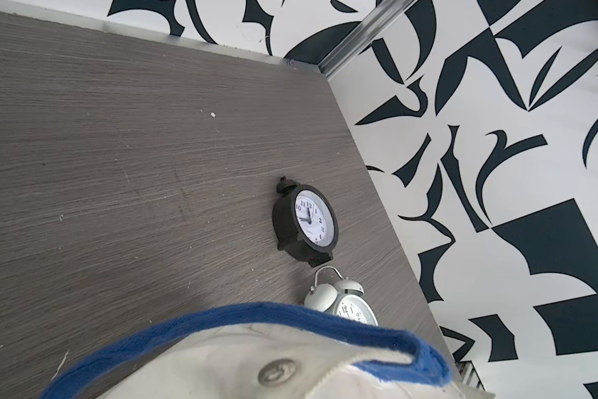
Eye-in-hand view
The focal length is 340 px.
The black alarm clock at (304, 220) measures 0.106 metres across.
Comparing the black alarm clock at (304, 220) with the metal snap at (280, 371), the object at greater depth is the black alarm clock.
